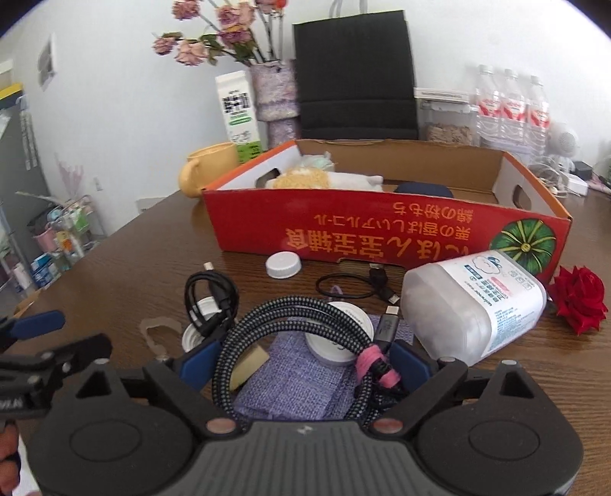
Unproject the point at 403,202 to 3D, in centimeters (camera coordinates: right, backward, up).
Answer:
(7.0, -19.1, 5.2)

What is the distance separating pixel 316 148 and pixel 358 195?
25.6 centimetres

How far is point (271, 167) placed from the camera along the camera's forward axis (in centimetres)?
35.9

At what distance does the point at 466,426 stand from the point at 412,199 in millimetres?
167

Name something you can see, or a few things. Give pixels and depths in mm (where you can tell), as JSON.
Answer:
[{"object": "toppled plastic bottle", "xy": [473, 301], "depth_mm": 134}, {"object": "round white puck", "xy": [324, 348], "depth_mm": 155}, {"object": "braided cable", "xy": [290, 343]}, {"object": "black cable", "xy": [221, 292]}, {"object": "red box", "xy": [381, 237], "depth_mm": 217}, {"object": "purple cloth pouch", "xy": [302, 382], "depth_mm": 148}]

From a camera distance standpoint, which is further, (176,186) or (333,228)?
(176,186)

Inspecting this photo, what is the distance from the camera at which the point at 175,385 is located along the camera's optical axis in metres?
0.07

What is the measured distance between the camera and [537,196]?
0.20 m

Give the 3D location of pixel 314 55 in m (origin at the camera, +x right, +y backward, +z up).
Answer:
(0.018, -0.472, 0.468)

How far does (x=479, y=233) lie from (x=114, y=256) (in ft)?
1.43

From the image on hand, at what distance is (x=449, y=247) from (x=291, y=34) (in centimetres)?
67.6

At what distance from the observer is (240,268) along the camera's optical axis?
0.27 metres

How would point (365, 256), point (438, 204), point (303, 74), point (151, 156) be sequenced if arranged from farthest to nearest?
1. point (151, 156)
2. point (303, 74)
3. point (365, 256)
4. point (438, 204)

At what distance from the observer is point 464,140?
0.45 metres

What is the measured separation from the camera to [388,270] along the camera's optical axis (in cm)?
23.0

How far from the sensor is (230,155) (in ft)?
1.50

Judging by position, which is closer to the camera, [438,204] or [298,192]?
[438,204]

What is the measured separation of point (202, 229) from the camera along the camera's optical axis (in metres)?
0.36
